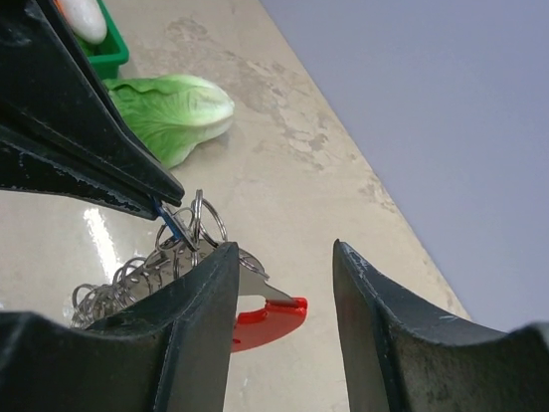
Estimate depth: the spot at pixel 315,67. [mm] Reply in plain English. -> The camera sees the spot at pixel 315,67 at a depth of 765 mm.
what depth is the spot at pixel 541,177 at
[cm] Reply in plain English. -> The distance between the lens and the spot at pixel 541,177 is 49 cm.
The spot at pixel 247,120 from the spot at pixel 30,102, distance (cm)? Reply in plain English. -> From the spot at pixel 247,120 to the spot at pixel 30,102 it is 60 cm.
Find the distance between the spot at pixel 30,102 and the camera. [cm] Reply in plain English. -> In this image, the depth of the spot at pixel 30,102 is roughly 8 cm.
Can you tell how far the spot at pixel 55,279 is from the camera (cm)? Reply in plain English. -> The distance from the camera to the spot at pixel 55,279 is 45 cm.
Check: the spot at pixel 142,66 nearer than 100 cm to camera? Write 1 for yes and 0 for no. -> 1
